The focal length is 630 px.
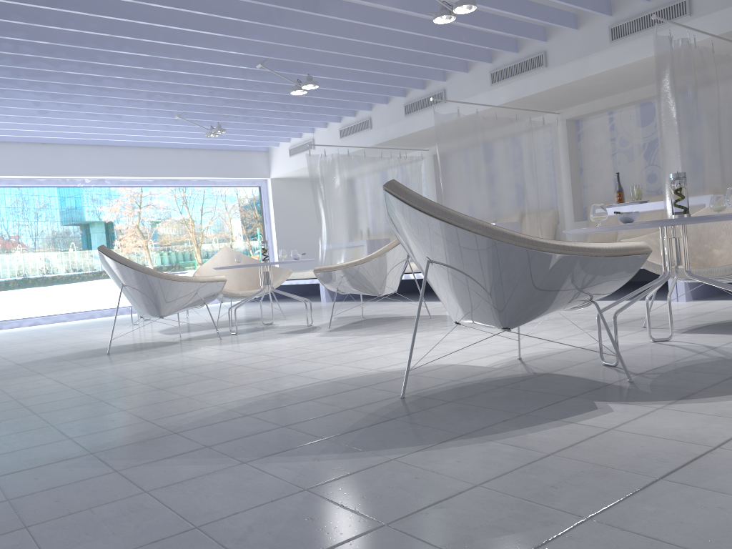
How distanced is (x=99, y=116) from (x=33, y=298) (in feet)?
12.7

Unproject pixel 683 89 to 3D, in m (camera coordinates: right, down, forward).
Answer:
(2.28, -1.33, 4.55)

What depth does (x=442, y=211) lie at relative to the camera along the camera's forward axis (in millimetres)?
2040

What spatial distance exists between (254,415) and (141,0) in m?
3.59

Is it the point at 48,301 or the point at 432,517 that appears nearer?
the point at 432,517

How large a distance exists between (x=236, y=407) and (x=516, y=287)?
3.53ft

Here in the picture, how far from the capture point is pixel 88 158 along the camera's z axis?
8931 millimetres

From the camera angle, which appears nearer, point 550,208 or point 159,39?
point 159,39

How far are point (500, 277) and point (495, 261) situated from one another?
0.06 meters

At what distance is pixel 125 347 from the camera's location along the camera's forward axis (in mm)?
4695

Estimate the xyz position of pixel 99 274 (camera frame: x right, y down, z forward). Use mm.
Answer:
(-4488, 6, 10655)

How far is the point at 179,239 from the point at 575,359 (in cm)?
991

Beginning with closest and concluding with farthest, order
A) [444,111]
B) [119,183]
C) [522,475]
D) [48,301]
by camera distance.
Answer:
[522,475]
[444,111]
[119,183]
[48,301]

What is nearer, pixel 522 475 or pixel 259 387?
pixel 522 475

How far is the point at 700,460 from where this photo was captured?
1.35m

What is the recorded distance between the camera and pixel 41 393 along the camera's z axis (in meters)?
2.98

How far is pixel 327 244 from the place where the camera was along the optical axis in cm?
793

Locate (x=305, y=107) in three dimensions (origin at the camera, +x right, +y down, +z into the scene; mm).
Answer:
(-784, -2165, 8223)

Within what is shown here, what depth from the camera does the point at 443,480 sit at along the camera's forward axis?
54.0 inches

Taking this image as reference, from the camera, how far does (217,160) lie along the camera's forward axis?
399 inches

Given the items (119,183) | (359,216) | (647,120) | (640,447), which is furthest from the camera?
(119,183)

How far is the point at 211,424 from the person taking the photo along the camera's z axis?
2.06 metres

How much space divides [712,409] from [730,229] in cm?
206
